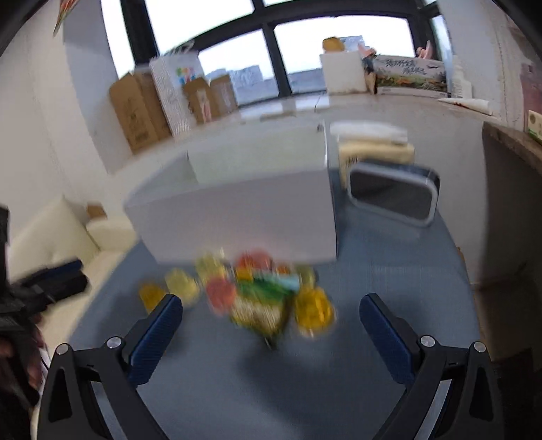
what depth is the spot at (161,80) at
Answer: Roughly 0.70 m.
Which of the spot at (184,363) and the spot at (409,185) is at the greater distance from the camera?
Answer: The spot at (409,185).
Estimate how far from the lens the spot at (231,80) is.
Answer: Roughly 0.95 m.
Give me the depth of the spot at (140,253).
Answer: Roughly 0.36 m.
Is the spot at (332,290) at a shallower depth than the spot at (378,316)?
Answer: Nope.
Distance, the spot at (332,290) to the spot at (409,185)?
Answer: Roughly 0.16 m.
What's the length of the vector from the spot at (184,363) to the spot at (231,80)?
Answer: Roughly 1.18 m.
